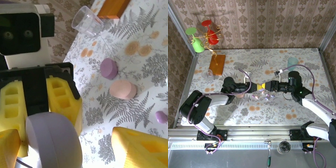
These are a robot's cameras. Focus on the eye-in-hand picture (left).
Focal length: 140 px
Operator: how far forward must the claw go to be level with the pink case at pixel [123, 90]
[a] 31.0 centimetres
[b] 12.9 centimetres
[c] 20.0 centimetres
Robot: [c]
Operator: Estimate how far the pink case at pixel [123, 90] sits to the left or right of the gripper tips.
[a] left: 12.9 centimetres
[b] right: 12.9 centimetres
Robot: [b]
